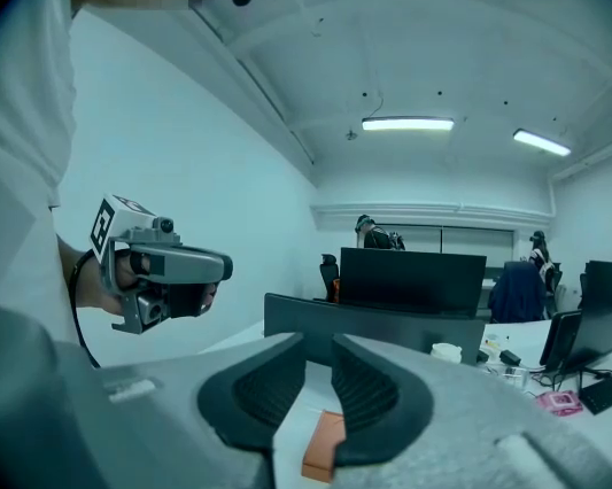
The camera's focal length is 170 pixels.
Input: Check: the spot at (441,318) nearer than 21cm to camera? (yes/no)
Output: no
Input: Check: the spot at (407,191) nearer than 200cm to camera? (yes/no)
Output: no
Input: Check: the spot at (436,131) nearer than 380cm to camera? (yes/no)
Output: yes
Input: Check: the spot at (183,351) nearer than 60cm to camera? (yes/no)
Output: no
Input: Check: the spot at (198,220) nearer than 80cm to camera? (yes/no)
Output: no
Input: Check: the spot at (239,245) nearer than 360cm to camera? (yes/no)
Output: yes
